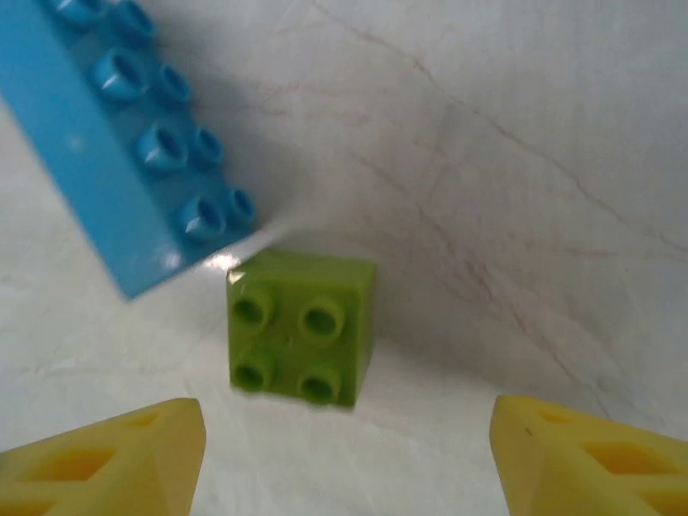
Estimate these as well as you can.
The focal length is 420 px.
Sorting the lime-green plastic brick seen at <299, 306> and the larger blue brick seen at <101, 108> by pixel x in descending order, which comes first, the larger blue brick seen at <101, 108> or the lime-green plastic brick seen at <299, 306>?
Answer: the lime-green plastic brick
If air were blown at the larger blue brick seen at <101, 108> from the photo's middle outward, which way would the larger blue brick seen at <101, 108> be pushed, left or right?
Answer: left
